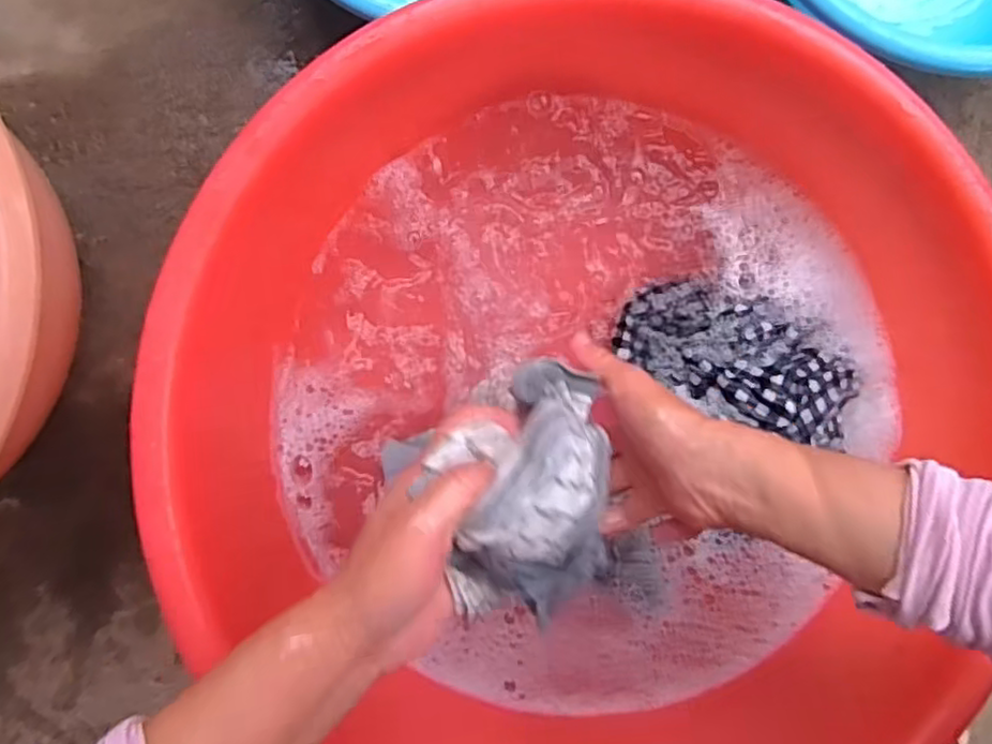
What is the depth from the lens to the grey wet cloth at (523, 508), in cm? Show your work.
Edge pixels: (547, 358), (623, 590)
True size parallel to the image plane ≈ 12.4 cm
Size in pixels = sqrt((623 - 547)^2 + (590 - 358)^2) = 244 px
Focal length ≈ 700 px
Distance = focal length * true size / size in pixels = 700 * 12.4 / 244 = 35.6 cm
